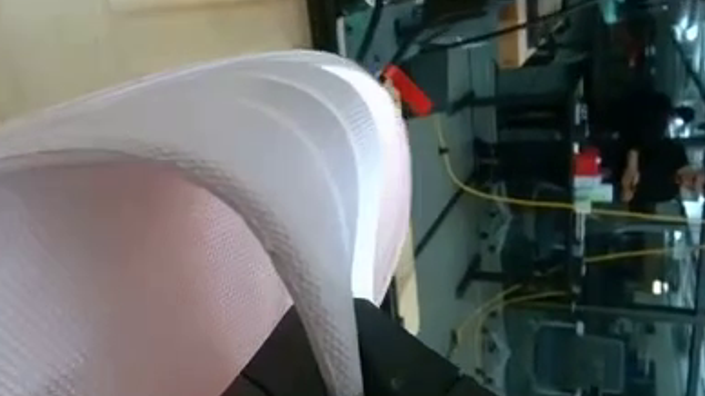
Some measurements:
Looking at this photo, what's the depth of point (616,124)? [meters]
Roughly 4.073 meters.
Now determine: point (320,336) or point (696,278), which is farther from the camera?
Point (696,278) is farther.
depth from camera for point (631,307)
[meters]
Approximately 4.428 meters.
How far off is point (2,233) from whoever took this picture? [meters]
Its depth is about 0.110 meters.
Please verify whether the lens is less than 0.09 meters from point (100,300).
Nope
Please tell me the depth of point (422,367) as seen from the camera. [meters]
Depth: 0.077 meters.
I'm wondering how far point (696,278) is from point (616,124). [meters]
My estimate is 1.255 meters.
